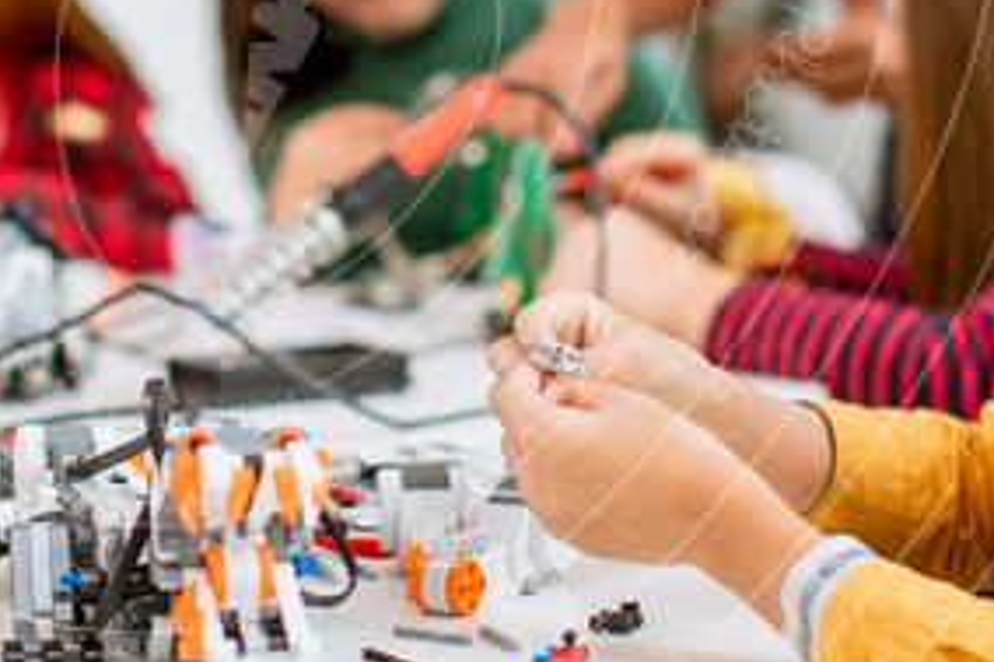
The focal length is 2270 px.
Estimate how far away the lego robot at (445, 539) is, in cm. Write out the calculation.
Opposite edges: (375, 552), (568, 554)
Real span: about 7.1 cm
Span in the image = sqrt((568 - 375)^2 + (554 - 552)^2) = 193 px
Depth = focal length * real span / span in the image = 2270 * 7.1 / 193 = 83.5 cm
